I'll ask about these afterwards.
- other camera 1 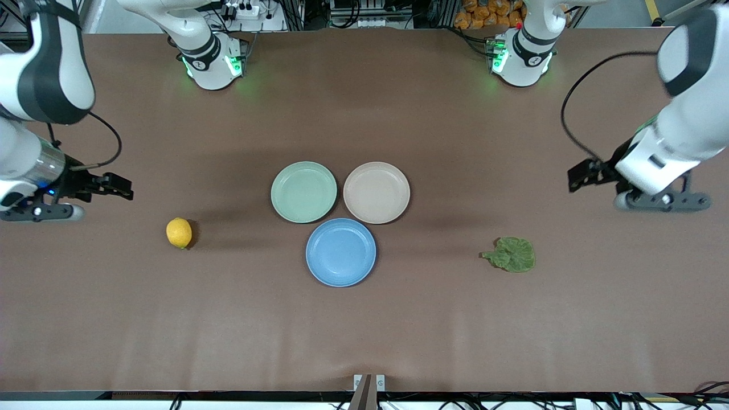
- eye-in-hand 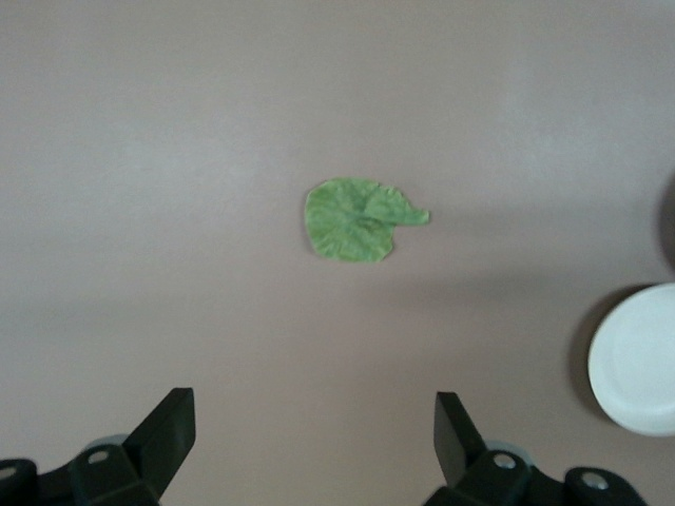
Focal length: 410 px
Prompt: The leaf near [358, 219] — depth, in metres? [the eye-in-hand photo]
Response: 0.495 m.

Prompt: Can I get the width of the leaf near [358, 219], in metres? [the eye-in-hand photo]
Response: 0.098 m.

